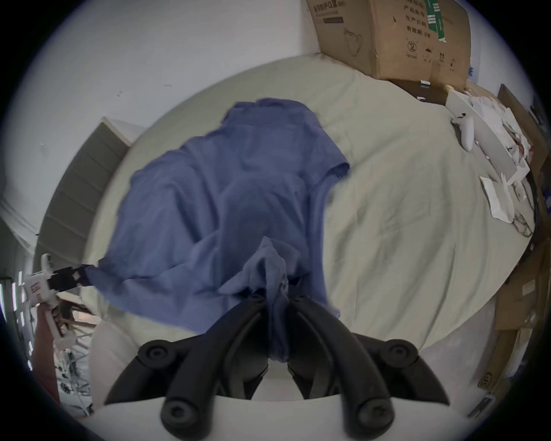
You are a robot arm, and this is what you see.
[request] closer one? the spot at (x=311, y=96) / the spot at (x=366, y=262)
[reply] The spot at (x=366, y=262).
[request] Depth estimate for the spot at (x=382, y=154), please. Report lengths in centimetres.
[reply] 19.5cm.
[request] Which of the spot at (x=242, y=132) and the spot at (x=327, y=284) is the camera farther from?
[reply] The spot at (x=242, y=132).
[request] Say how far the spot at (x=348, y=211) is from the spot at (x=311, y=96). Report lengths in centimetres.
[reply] 31.3cm.
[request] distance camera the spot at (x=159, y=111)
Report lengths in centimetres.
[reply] 76.3cm.
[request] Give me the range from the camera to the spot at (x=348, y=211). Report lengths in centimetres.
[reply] 17.8cm.
